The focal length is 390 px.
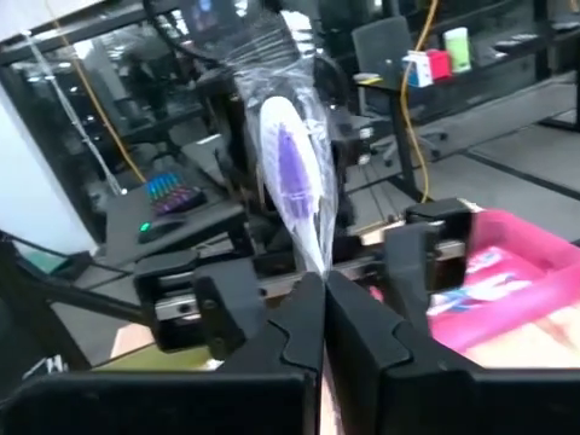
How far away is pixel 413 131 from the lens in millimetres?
3773

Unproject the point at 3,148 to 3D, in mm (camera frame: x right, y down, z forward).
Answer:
(-2279, -551, 3074)

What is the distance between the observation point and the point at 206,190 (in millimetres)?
1156

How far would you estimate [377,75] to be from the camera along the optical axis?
9.993 feet

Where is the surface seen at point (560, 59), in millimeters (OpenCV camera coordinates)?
(2752, -1608, 3951)

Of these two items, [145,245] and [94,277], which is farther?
[94,277]

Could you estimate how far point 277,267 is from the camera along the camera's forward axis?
211 mm

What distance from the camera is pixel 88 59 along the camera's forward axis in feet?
10.478

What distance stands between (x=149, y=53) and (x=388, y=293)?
11.997 feet

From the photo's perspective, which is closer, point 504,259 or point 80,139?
point 504,259

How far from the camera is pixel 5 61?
303.2 cm

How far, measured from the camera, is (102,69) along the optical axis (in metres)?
3.244

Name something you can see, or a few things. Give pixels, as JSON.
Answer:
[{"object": "purple wrapped toothbrush", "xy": [295, 169]}]

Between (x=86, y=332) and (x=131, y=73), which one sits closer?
(x=86, y=332)

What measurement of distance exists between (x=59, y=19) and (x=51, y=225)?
166.5cm

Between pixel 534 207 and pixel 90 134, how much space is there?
134.04 inches

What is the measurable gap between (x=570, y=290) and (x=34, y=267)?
71.0cm

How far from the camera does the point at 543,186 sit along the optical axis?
2430 millimetres
